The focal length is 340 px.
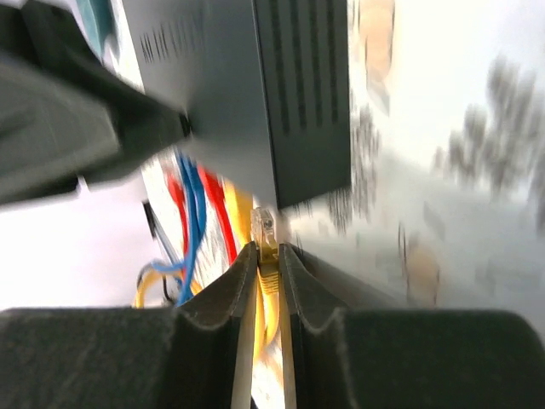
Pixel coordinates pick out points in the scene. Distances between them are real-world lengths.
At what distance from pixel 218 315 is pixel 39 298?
2.500ft

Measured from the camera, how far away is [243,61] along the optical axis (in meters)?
0.080

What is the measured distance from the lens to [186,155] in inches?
6.19

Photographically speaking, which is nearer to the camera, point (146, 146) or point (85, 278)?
point (146, 146)

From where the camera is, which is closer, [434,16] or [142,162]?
[434,16]

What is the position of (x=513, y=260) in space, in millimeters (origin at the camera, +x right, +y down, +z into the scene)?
(46, 10, 63)

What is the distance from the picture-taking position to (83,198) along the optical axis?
24.54 inches

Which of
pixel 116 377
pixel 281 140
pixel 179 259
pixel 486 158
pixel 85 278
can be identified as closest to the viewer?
pixel 116 377

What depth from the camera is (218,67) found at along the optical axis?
94mm

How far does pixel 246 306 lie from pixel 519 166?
65mm

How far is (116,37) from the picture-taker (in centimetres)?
39.9

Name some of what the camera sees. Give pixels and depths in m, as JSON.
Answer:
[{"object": "yellow plug", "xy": [266, 225], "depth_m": 0.137}]

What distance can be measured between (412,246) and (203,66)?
0.267 ft

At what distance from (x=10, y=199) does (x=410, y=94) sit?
15.8 cm

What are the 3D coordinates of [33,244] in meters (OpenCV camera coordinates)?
(-0.444, 0.068, 0.614)

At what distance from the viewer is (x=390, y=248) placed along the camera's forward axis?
92 millimetres

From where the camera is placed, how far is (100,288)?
0.724 m

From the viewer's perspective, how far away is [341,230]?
0.110m
